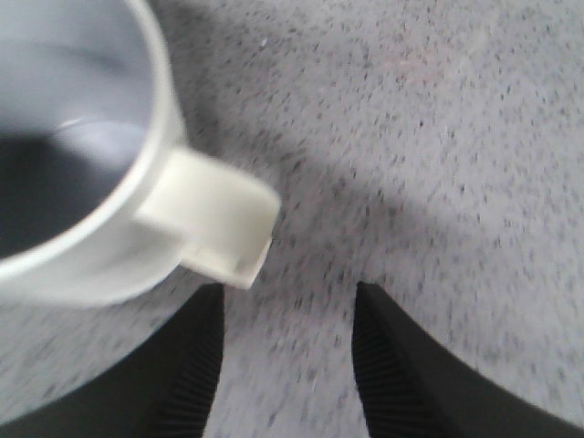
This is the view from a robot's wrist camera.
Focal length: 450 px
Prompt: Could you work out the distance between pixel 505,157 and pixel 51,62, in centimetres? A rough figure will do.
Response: 19 cm

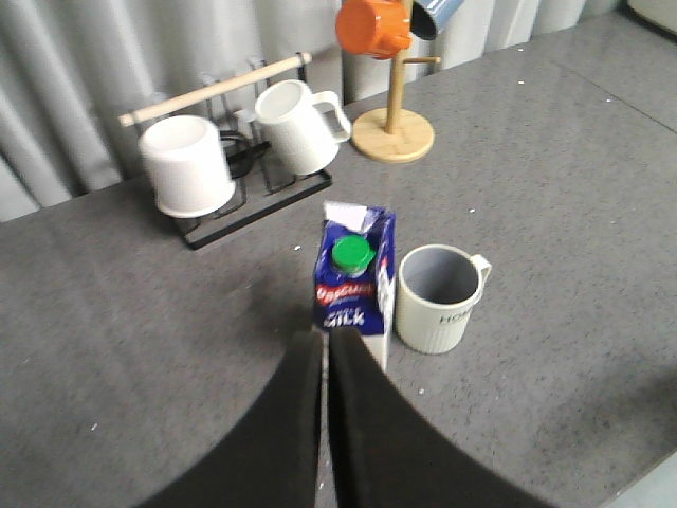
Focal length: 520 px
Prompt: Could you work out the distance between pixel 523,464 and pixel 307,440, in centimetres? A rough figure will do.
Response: 50 cm

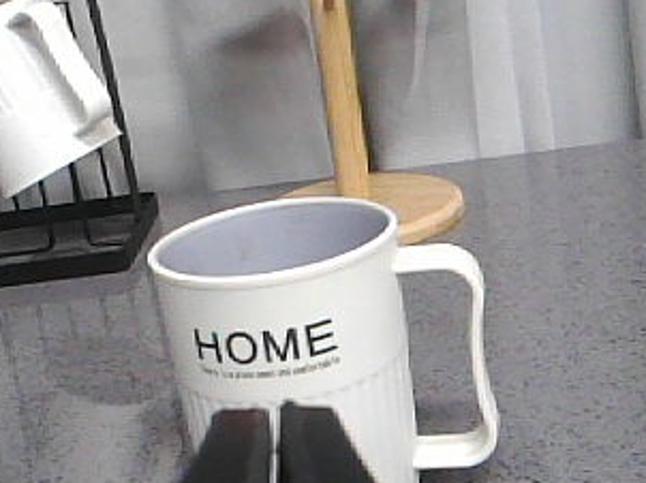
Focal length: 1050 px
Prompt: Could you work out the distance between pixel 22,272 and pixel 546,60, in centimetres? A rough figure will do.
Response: 39 cm

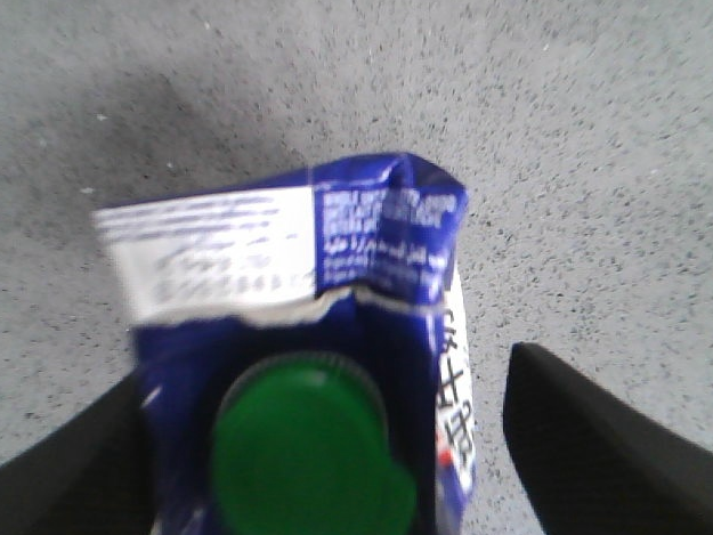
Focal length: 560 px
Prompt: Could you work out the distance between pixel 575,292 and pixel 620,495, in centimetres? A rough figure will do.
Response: 23 cm

